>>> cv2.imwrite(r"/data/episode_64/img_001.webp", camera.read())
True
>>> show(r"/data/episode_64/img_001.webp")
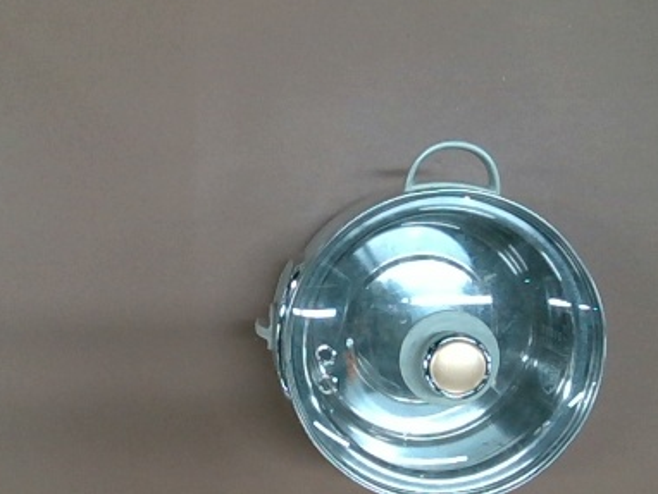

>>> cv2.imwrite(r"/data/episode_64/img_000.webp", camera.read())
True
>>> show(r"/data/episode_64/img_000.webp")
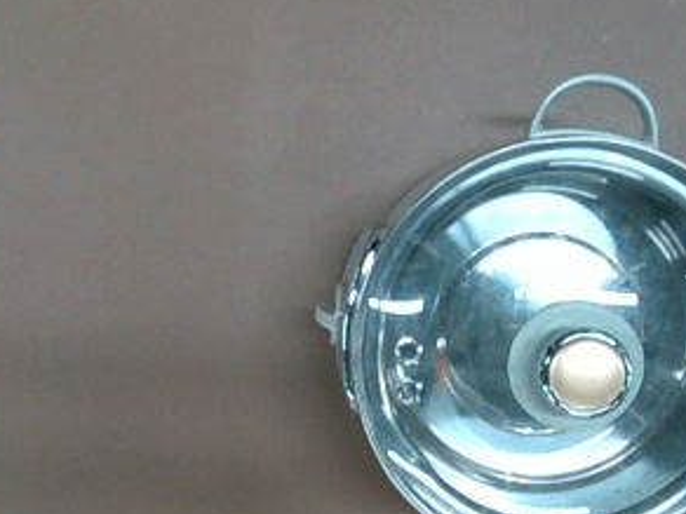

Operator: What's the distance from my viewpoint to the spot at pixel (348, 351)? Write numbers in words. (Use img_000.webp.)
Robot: Fifty-one centimetres
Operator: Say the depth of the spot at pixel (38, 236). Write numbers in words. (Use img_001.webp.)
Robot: Sixty-two centimetres
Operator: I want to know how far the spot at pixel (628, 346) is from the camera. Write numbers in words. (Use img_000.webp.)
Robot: Forty-six centimetres
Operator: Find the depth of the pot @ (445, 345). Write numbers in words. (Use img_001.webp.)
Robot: Forty-five centimetres
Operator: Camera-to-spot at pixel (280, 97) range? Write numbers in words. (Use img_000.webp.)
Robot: Sixty-three centimetres
